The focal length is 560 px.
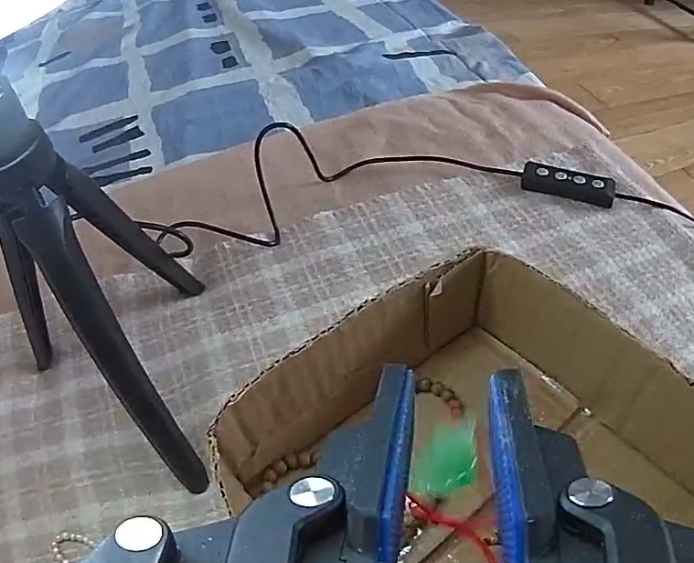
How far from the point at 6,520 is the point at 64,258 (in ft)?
0.533

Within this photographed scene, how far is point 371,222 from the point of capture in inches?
14.74

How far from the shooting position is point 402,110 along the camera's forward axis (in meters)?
0.466

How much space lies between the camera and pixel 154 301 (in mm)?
346

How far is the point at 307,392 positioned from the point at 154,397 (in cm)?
7.3

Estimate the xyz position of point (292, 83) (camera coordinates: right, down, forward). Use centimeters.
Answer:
(-6.0, -19.7, 54.4)

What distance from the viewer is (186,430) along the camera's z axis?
285 mm

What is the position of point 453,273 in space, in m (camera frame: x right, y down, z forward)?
(0.051, -0.004, 0.265)

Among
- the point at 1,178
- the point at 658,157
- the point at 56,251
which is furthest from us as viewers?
the point at 658,157

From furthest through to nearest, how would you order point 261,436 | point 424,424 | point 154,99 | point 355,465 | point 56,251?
point 154,99 → point 424,424 → point 261,436 → point 56,251 → point 355,465

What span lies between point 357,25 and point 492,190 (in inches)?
14.82

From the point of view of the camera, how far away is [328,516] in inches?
3.03

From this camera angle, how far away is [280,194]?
1.321 feet

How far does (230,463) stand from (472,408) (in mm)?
120

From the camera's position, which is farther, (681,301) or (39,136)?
(681,301)

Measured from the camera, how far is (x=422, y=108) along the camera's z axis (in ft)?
1.534

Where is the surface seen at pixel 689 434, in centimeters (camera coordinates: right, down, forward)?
(15.1, 7.3, 21.4)

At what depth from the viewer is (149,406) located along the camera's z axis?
0.247 meters

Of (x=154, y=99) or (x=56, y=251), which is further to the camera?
(x=154, y=99)

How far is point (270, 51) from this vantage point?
0.608 m

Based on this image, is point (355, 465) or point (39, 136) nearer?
point (355, 465)

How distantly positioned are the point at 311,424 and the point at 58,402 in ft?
0.522

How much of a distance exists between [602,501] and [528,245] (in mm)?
298
